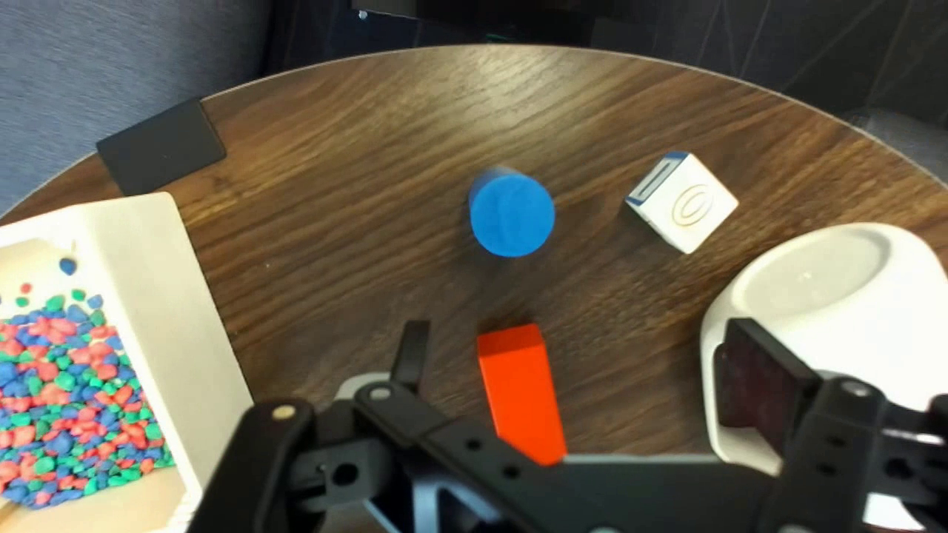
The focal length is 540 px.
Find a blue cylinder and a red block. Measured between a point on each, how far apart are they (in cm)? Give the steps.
Blue cylinder: at (512, 215), depth ≈ 19.2 cm
Red block: at (522, 391), depth ≈ 24.0 cm
Offset in the image plane ≈ 7.4 cm
Depth offset = 24.0 - 19.2 = 4.8 cm
Straight-line distance = √(offset in the image plane² + depth offset²) = √(7.4² + 4.8²) = 8.8 cm
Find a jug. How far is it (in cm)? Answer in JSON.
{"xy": [875, 312], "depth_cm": 19.0}
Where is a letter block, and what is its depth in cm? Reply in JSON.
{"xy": [689, 203], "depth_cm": 22.4}
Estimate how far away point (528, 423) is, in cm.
24.3
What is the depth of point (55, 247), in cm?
24.6
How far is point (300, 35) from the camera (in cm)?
121.3
